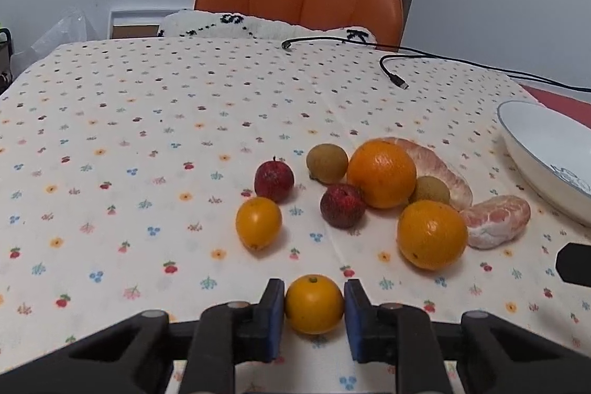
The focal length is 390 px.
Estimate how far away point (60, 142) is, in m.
0.242
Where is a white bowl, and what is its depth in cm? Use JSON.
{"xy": [578, 171], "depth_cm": 35.3}
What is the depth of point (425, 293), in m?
0.195
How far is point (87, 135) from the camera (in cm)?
25.4
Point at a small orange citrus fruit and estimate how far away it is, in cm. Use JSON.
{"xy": [432, 234], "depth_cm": 19.2}
